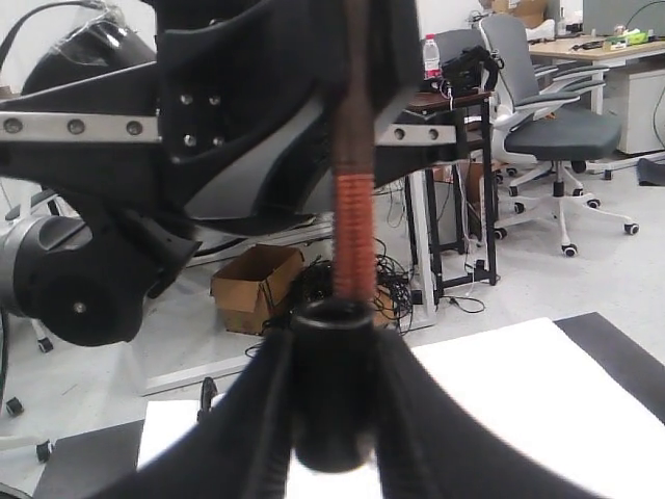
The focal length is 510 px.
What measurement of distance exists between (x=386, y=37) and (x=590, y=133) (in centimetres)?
245.8

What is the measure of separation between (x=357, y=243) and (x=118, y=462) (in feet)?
2.193

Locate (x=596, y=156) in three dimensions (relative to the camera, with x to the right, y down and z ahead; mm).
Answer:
(1096, -287, 2146)

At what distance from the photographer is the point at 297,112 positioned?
0.114m

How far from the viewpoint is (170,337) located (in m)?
2.222

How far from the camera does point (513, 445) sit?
0.569 metres

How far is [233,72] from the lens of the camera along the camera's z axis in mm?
138

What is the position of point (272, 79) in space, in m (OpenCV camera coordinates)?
(-0.015, -0.035, 0.121)

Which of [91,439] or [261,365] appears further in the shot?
[91,439]

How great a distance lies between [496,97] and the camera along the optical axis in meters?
2.232

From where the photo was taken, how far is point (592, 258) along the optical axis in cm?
221.9

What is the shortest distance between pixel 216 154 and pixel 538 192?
293.8 cm

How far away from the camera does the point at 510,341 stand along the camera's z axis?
2.399 ft

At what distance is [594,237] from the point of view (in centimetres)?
238.0

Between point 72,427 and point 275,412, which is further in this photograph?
point 72,427

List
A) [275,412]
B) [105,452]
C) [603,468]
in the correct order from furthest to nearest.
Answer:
[105,452]
[603,468]
[275,412]

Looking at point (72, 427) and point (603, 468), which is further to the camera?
point (72, 427)

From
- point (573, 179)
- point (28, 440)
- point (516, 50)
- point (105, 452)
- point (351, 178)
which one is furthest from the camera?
point (573, 179)

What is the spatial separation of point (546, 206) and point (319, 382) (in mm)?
2714

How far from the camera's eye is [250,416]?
0.080 m

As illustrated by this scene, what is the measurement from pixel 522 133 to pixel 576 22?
1644 mm

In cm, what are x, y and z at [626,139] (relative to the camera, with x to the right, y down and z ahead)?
(176.0, -51.6, 310.4)

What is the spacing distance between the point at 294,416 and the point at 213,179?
0.070 meters
